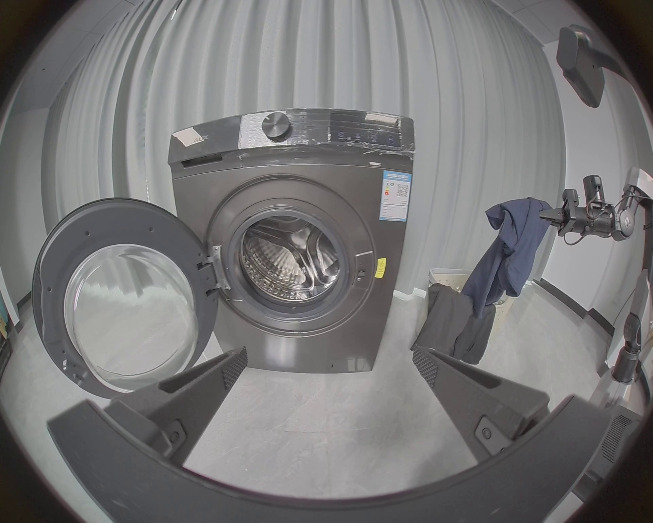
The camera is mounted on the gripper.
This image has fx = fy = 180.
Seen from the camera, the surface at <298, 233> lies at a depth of 689 millimeters.
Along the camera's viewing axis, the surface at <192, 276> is 352 millimeters out.
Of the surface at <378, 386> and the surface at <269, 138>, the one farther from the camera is the surface at <378, 386>.
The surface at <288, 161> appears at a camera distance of 328 millimeters.
